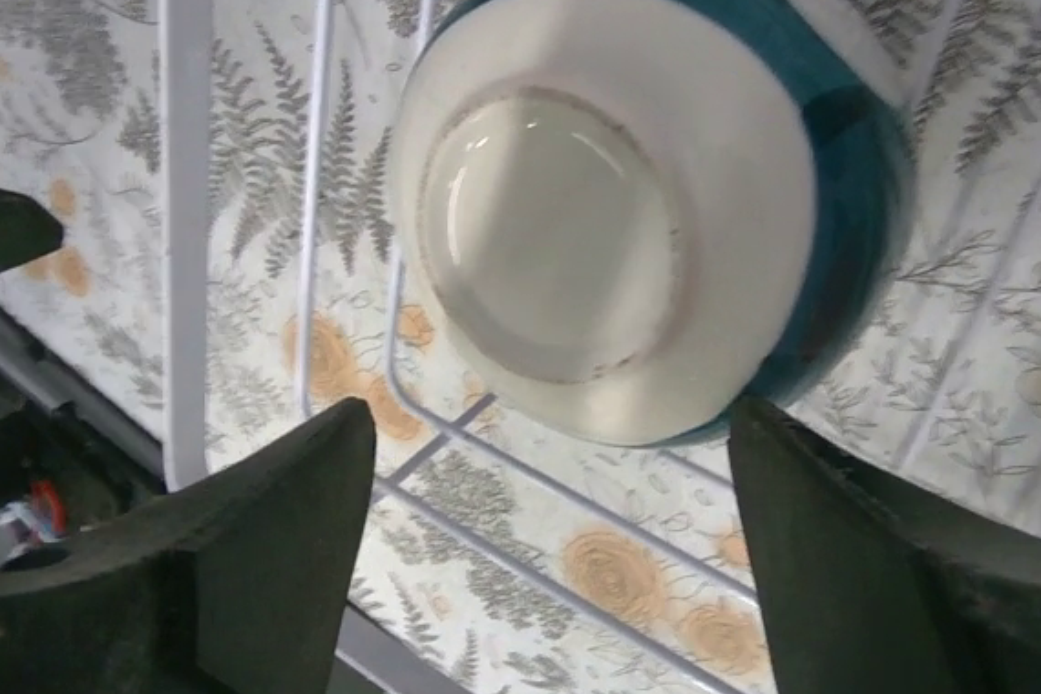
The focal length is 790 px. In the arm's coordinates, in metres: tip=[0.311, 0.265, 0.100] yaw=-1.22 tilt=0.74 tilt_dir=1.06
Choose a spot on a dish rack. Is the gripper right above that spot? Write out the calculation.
Dish rack: at (190, 53)
Spot straight below the gripper: (566, 399)
Offset right in the picture ≈ -0.065 m
Offset up in the picture ≈ 0.064 m
Picture right, in the arm's axes = (cos(yaw), sin(yaw)) = (cos(-1.22), sin(-1.22)) = (0.344, -0.939)
Picture up, in the arm's axes = (-sin(yaw), cos(yaw)) = (0.939, 0.344)
Move = offset right · picture right + offset up · picture up = -0.065 · (0.344, -0.939) + 0.064 · (0.939, 0.344) = (0.038, 0.083) m
Target = tip + move = (0.311, 0.265) + (0.038, 0.083) = (0.349, 0.348) m
Length of the move = √(0.038² + 0.083²) = 0.091 m
Lined up (within 0.02 m)? 0.091 ≥ 0.02, so no
